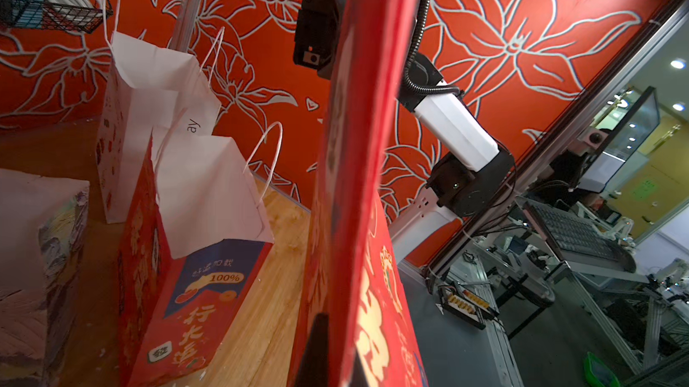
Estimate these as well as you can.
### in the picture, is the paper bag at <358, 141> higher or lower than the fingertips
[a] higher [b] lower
a

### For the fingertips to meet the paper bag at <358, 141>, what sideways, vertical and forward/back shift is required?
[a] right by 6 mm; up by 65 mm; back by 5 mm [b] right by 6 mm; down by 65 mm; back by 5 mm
a

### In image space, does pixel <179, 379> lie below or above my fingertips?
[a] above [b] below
b

